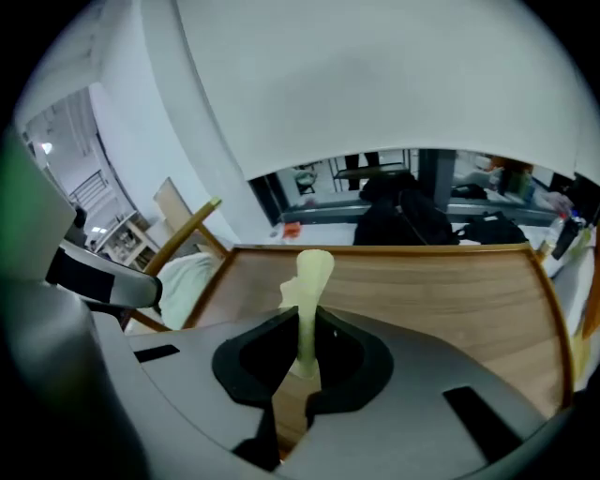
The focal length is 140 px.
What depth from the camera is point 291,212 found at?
939 millimetres

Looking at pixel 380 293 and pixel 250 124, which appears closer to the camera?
pixel 380 293

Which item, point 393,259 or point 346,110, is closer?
point 393,259

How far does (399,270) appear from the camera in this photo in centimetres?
18.0

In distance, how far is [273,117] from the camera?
42.7cm

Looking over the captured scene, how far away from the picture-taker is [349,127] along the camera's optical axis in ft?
1.240

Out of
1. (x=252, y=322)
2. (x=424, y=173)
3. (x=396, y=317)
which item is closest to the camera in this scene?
(x=252, y=322)

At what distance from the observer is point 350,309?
0.557 ft

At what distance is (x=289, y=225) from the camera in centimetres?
87.3

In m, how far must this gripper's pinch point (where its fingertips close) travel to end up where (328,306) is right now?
0.093

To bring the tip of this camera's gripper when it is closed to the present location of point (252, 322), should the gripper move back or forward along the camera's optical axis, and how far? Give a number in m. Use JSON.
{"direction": "back", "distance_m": 0.033}

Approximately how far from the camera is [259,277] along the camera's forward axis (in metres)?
0.264

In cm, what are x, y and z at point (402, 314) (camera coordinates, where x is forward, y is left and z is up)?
(14.0, -11.5, -9.1)

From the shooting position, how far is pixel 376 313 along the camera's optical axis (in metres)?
0.154

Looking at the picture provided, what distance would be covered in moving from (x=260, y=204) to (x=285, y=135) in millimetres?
448

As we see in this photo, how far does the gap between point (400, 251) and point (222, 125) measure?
819 millimetres

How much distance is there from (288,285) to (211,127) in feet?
2.605

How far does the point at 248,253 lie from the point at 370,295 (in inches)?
10.82

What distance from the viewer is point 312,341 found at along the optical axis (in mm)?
94

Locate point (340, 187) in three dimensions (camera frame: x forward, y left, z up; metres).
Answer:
(1.330, -0.332, 0.503)

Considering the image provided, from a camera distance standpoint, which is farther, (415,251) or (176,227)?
(176,227)

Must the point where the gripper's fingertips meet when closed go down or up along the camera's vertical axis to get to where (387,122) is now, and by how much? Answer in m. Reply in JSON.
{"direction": "up", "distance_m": 0.409}

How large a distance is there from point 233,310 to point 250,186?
691 mm

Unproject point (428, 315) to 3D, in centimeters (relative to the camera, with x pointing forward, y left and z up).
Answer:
(12.5, -14.5, -9.1)

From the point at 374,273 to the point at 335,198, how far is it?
33.03 inches

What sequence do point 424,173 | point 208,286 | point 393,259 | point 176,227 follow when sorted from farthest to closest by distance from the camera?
point 176,227, point 424,173, point 208,286, point 393,259

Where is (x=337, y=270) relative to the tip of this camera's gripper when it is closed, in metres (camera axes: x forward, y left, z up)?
(0.113, -0.054, 0.003)
